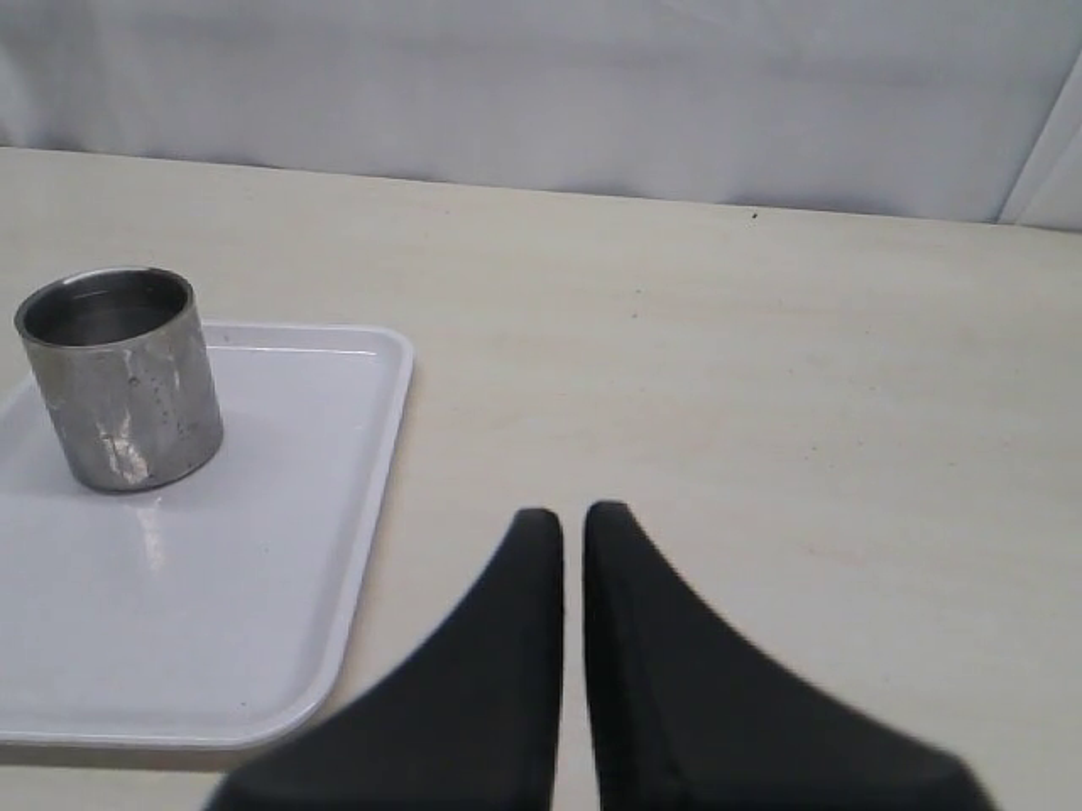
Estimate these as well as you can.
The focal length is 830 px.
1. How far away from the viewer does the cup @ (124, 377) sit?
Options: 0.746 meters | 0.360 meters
0.360 meters
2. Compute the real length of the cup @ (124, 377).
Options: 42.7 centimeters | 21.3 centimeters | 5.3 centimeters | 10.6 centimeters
10.6 centimeters
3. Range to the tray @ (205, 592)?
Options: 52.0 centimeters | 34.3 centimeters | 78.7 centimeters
34.3 centimeters
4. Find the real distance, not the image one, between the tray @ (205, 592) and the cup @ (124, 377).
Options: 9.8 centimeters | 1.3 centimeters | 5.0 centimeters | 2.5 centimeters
9.8 centimeters
